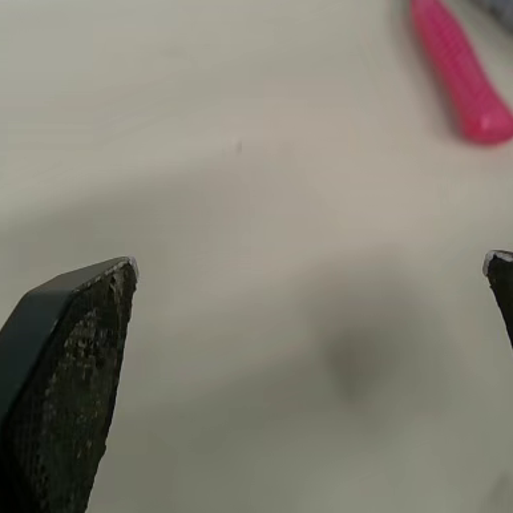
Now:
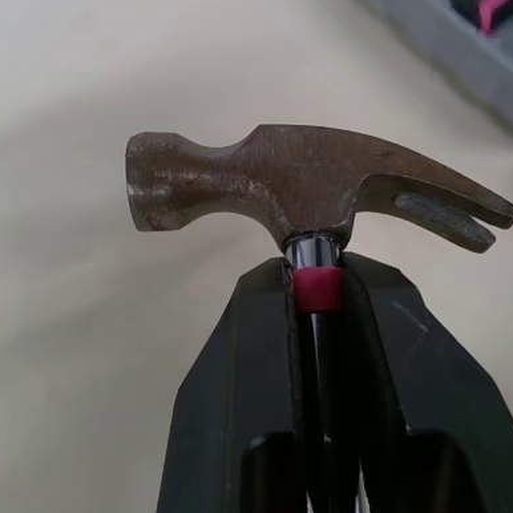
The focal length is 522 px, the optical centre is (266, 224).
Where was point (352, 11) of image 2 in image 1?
[467, 0]
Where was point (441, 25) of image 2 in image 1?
out of view
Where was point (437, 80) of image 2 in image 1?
out of view
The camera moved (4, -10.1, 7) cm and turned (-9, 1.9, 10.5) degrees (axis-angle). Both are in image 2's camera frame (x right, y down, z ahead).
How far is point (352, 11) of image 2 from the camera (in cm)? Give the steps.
Same point in image 1: (467, 0)
Lens distortion: small
With the camera's turn undone = (467, 0) rotated by (9, -1.9, -10.5) degrees = (409, -137)
Disparity in y = -137 - 11 = -148 px
Pixels from centre = -137 - 224 = -361 px
Depth = (focal length · move down - pixels from centre · move ahead) / disparity = (522 · (-10.1) - (-361) · 7) / (-148) = (-5272.2 - (-2527)) / (-148) = -2745.2 / (-148) = 18.5 cm
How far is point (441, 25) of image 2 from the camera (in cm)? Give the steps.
Same point in image 1: out of view, so can't triangulate
Depth ≈ 16.1 cm
